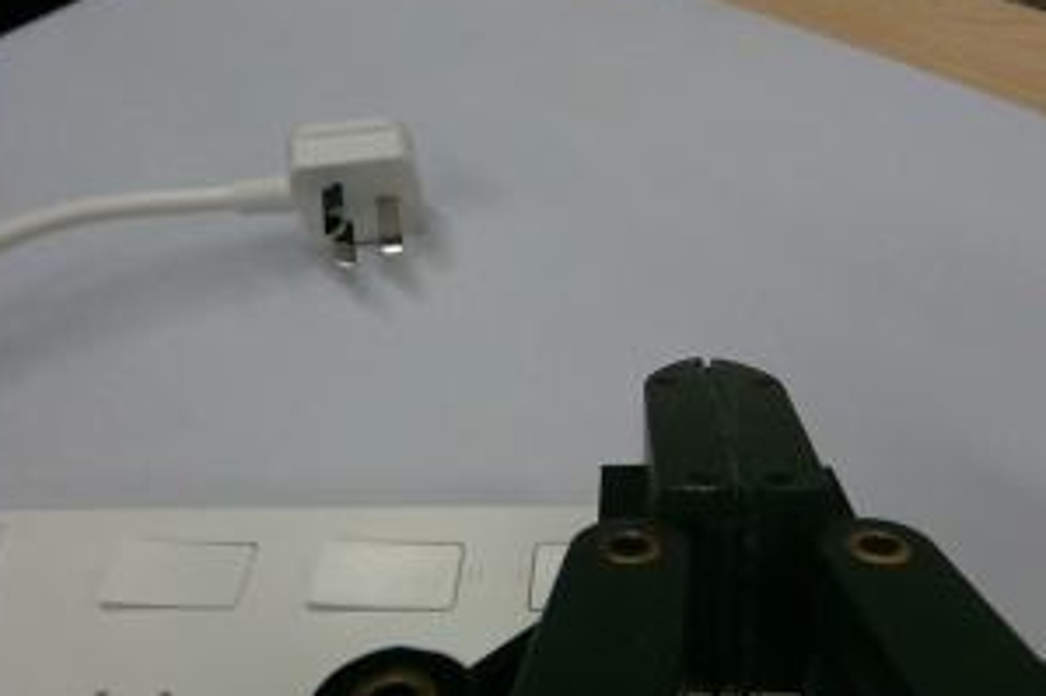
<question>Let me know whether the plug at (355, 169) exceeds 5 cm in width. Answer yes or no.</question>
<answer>no</answer>
